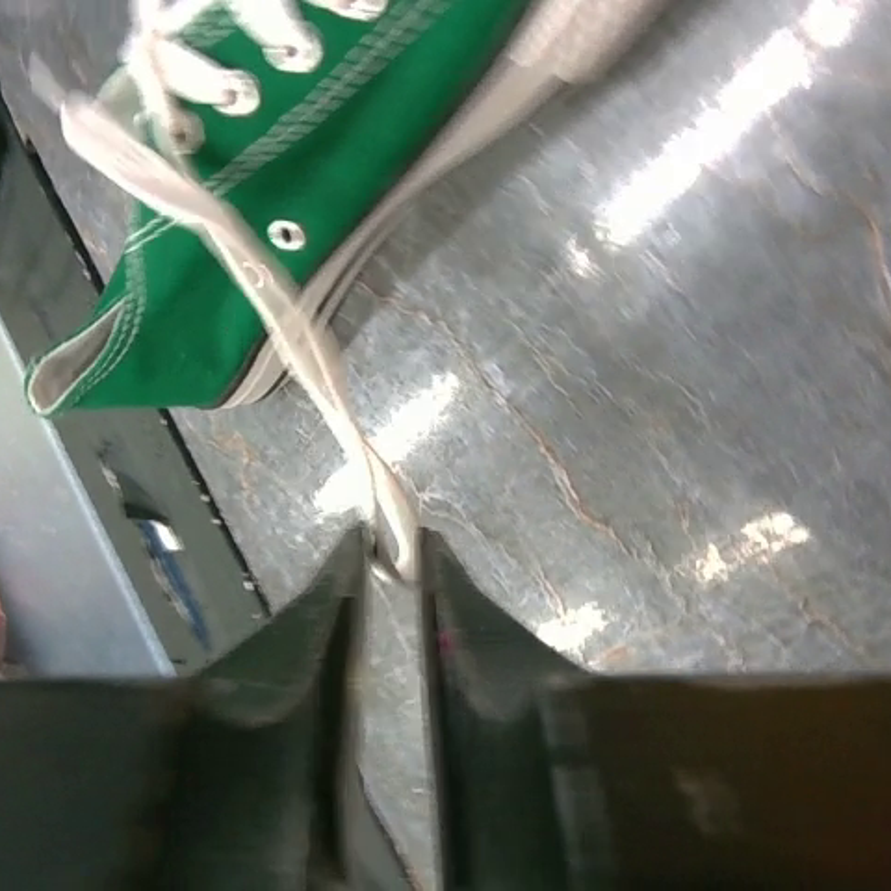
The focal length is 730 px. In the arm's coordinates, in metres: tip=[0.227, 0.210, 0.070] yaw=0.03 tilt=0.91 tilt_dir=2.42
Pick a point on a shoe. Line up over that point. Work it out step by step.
Shoe: at (231, 223)
Spot straight below the gripper: (551, 475)
Error right in the picture: about -0.041 m
Error up in the picture: about 0.064 m
Picture right, in the arm's axes = (cos(yaw), sin(yaw)) = (cos(0.03), sin(0.03)) = (1.000, 0.030)
Picture up, in the arm's axes = (-sin(yaw), cos(yaw)) = (-0.030, 1.000)
Move = error right * picture right + error up * picture up = -0.041 * (1.000, 0.030) + 0.064 * (-0.030, 1.000) = (-0.043, 0.063) m
Goal = tip + move = (0.227, 0.210) + (-0.043, 0.063) = (0.184, 0.273) m
Distance to move = sqrt((-0.043)^2 + 0.063^2) = 0.076 m
Lined up before the move (within 0.02 m)? 0.076 >= 0.02, so no
